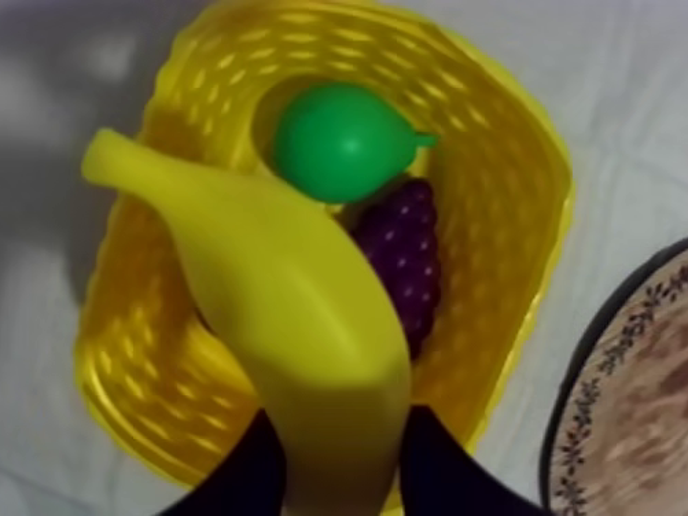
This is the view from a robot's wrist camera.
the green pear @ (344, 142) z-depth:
0.26 m
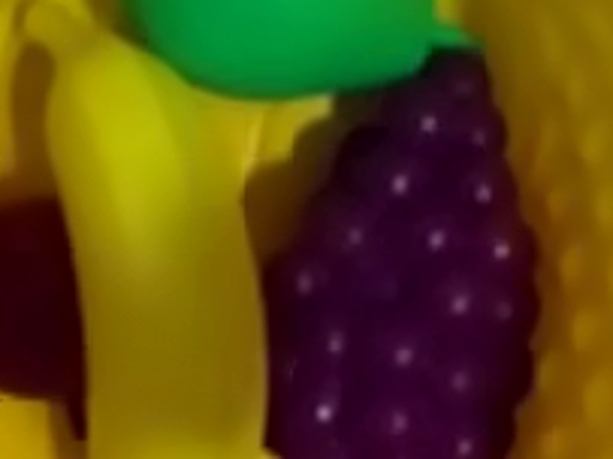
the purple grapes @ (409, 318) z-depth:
0.27 m
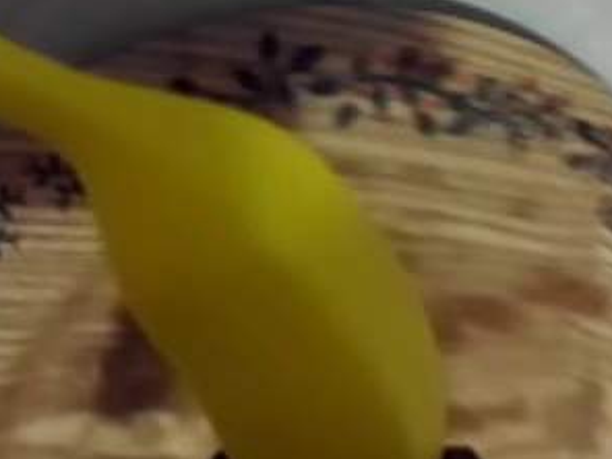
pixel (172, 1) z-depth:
0.20 m
